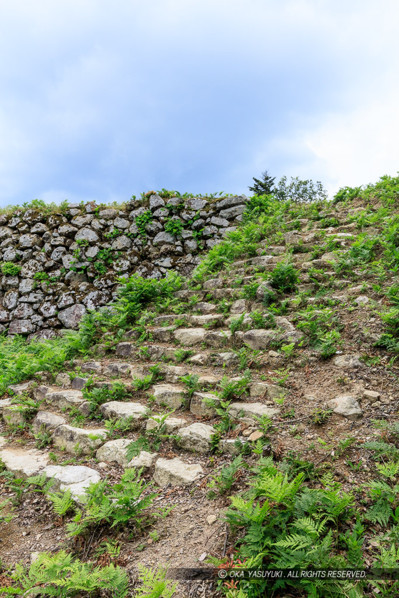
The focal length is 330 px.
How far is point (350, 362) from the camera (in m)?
3.973
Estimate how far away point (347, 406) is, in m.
3.328
